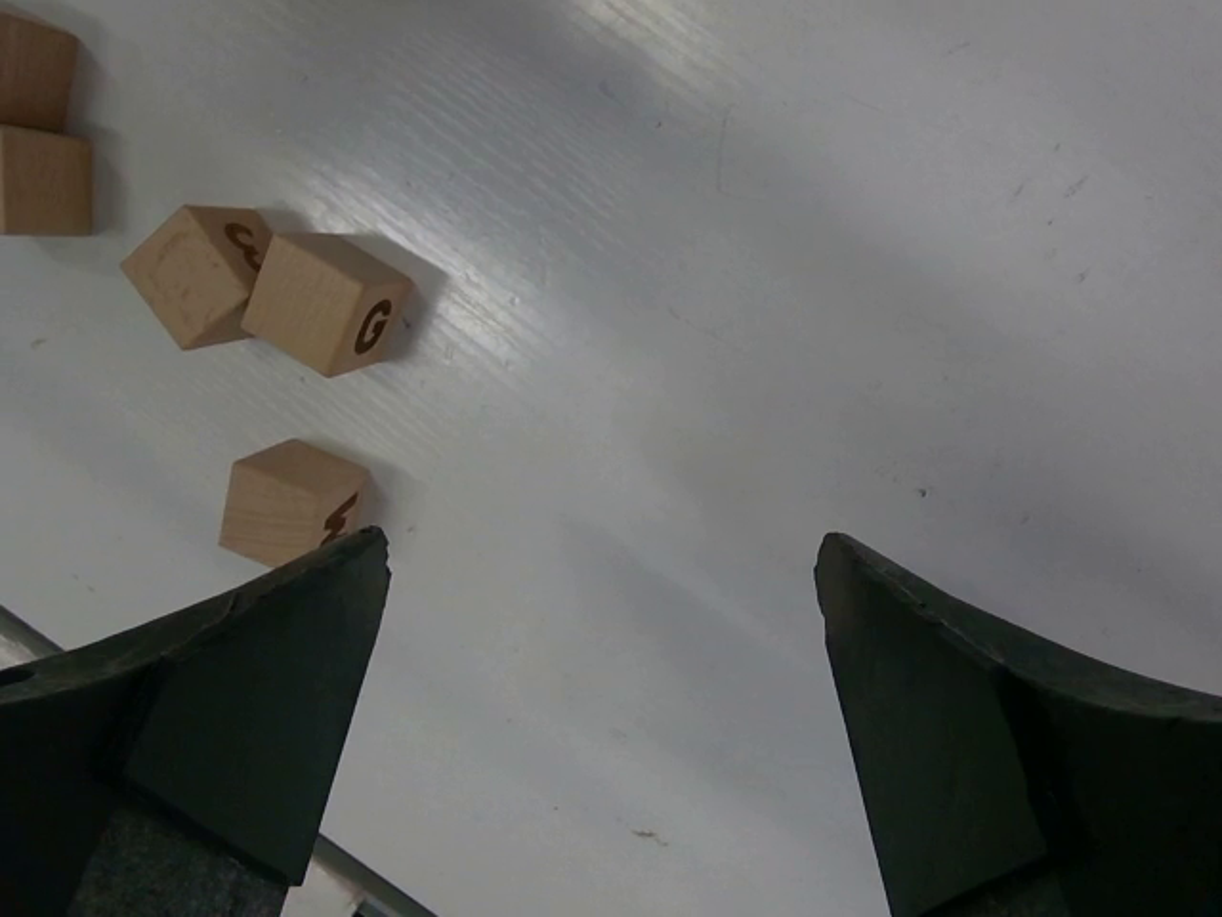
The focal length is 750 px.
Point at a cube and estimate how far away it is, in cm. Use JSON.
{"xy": [197, 266], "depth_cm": 20.7}
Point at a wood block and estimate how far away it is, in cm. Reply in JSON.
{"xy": [329, 300], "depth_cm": 20.3}
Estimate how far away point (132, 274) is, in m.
0.210
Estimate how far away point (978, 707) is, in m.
0.080
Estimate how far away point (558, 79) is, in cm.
20.6
